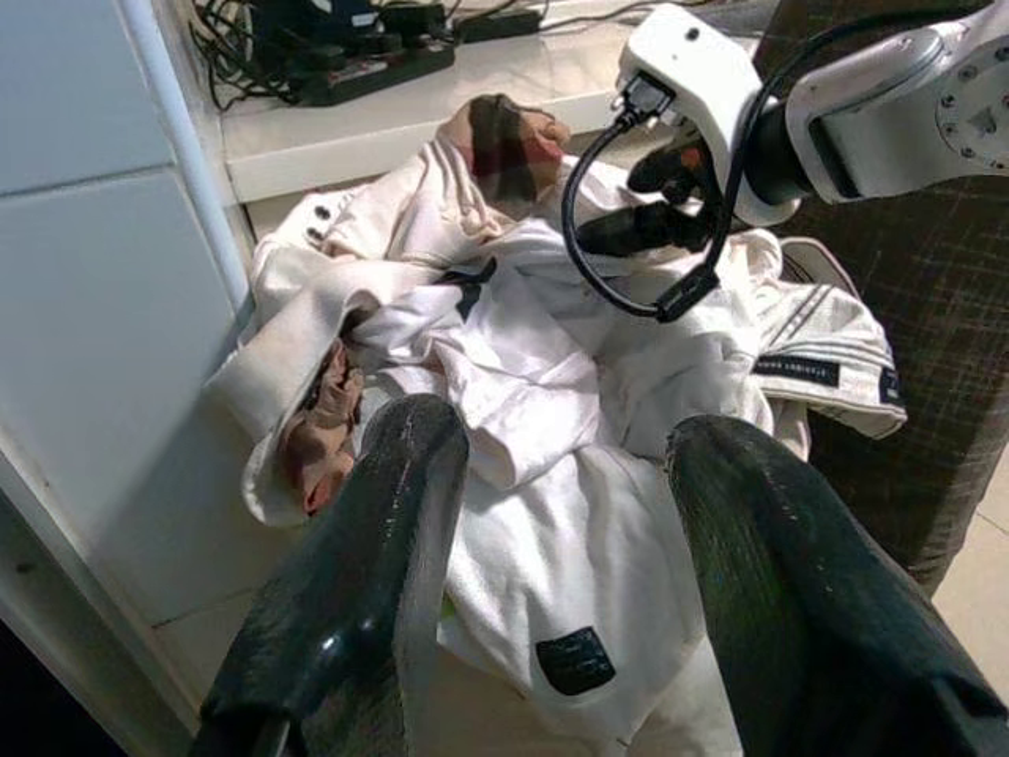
true width of the brownish garment @ (x=312, y=453): 0.029 m
the brownish garment @ (x=312, y=453) maximum length: 0.063 m
